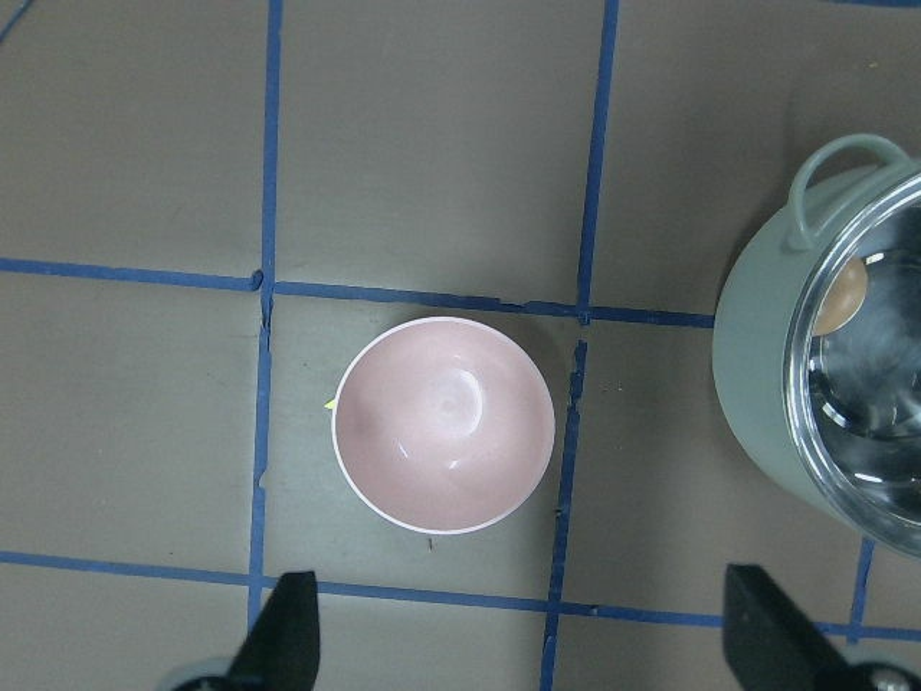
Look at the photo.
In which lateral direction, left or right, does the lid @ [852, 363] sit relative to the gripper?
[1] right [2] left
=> 1
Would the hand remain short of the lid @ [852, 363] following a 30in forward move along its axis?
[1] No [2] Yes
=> 1
